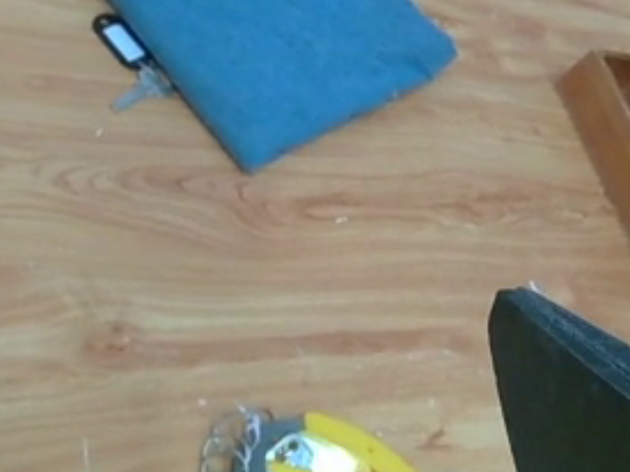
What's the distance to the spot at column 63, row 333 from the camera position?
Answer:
453 millimeters
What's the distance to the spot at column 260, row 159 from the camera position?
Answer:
565 millimeters
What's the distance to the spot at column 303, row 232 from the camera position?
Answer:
567 millimeters
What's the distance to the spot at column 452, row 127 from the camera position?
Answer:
695 millimeters
